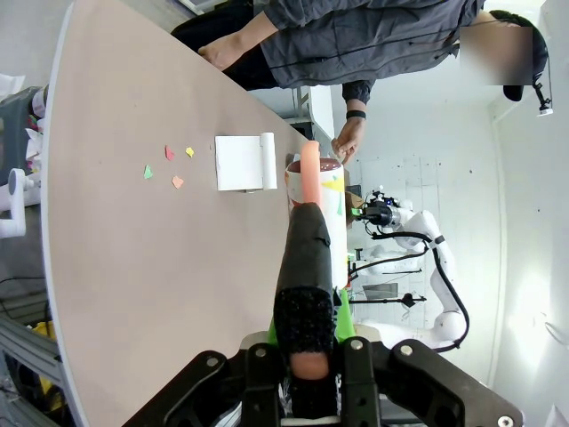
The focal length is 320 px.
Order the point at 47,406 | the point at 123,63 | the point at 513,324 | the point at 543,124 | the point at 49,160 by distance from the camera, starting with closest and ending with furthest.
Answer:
the point at 49,160, the point at 123,63, the point at 47,406, the point at 543,124, the point at 513,324

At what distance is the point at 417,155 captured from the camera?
3762mm

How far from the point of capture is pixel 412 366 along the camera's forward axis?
89 mm

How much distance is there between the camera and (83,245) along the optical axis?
0.29 m

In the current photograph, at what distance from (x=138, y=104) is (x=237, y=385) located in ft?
1.30

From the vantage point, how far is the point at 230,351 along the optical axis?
0.59m

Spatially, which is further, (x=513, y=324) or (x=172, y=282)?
(x=513, y=324)

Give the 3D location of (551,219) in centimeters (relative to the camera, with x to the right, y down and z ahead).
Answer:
(231.8, -9.7, 219.8)

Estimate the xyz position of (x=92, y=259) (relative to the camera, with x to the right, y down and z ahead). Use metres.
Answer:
(-0.216, 0.032, 0.302)

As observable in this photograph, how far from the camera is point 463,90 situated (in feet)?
10.36

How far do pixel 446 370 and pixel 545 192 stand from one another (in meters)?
3.19

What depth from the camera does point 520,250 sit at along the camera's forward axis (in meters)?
2.89

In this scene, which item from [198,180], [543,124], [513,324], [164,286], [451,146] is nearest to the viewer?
[164,286]

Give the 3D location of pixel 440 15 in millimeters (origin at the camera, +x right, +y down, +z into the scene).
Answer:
(368, -530, 609)

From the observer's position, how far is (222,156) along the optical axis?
0.57 metres

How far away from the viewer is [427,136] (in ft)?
12.12

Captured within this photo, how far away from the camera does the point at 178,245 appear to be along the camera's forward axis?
0.46 meters

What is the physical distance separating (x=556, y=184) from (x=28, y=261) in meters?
3.40

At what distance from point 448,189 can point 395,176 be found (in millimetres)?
701

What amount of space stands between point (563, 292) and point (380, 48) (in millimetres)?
2597

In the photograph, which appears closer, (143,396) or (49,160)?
(49,160)

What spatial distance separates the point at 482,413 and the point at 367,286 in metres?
3.37
